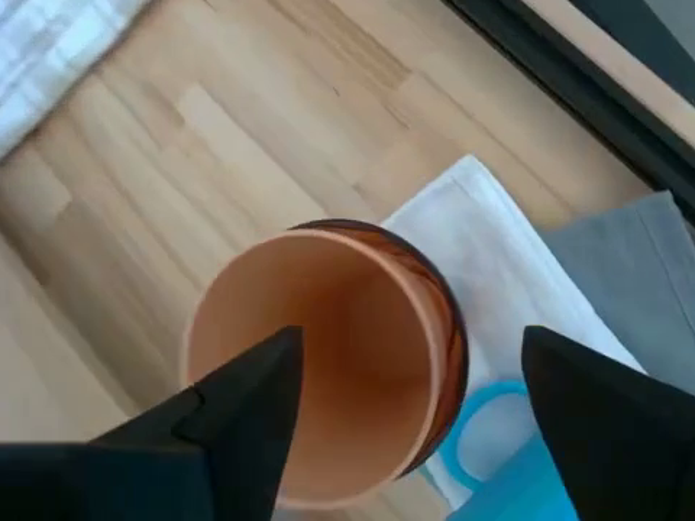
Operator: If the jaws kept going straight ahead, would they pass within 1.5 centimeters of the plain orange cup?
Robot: no
